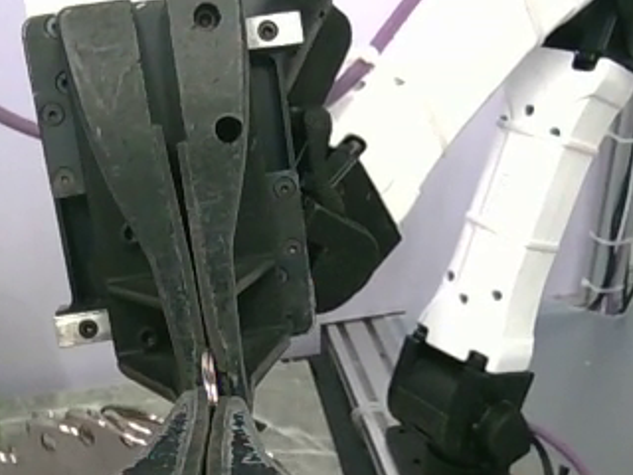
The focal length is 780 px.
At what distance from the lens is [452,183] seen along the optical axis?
2.636 feet

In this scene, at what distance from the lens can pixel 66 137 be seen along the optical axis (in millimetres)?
216

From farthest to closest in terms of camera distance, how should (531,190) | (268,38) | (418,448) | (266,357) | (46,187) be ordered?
1. (46,187)
2. (418,448)
3. (531,190)
4. (268,38)
5. (266,357)

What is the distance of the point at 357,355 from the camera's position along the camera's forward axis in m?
0.785

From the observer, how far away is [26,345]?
77.2 cm

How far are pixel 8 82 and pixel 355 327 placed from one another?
41.9 centimetres

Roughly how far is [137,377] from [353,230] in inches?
5.97

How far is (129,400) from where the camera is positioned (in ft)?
2.401

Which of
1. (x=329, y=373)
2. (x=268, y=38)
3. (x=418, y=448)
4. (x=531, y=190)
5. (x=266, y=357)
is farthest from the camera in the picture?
(x=329, y=373)

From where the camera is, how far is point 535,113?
470mm

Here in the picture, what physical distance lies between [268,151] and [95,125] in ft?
0.182

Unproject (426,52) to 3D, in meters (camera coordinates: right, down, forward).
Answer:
(0.050, -0.086, 0.380)

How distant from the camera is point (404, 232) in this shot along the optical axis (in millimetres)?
816

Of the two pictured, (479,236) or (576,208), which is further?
(576,208)

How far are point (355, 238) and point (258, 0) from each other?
0.344 feet

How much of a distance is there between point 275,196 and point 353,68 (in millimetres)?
181

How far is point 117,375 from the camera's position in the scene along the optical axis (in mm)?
800

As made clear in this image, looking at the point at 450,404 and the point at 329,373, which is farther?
the point at 329,373

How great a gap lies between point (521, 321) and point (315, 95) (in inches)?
9.02

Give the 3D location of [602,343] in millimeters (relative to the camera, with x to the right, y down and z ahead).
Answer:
(282, 106, 786)

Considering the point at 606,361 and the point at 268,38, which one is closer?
the point at 268,38

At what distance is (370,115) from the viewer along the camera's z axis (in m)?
0.365

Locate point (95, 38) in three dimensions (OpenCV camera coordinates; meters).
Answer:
(-0.058, -0.052, 0.204)
